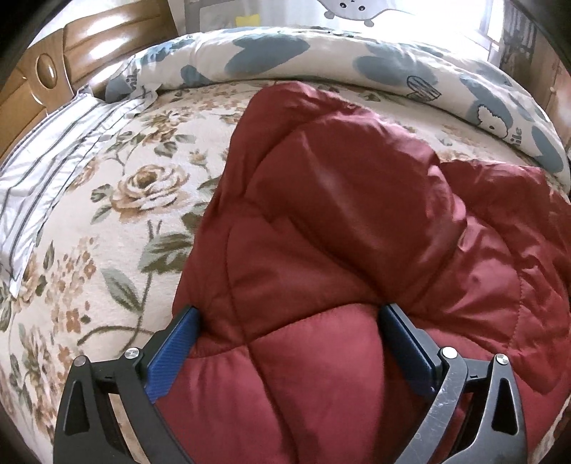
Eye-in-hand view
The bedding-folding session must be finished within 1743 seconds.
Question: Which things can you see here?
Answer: I can see a dark red cloth, a floral sheet, a white fabric with blue patterns, a striped cloth, a brown padded panel and two gripper fingers.

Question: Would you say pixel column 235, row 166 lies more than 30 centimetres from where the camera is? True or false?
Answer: False

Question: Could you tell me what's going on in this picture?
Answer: A gripper with blue-tipped fingers is held over a crumpled dark red cloth lying on a floral-patterned bed surface.

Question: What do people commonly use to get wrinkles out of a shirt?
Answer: An iron or a steamer

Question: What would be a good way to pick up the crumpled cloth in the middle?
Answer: Pinch a raised fold gently between the fingers and lift slowly so the rest of the bedding isn't dragged along.

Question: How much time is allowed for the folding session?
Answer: 1743 seconds

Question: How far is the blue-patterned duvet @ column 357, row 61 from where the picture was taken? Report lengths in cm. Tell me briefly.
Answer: Estimated at 42.0 centimetres.

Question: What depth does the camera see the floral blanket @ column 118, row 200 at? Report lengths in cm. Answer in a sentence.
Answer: I'd say 27.4 centimetres.

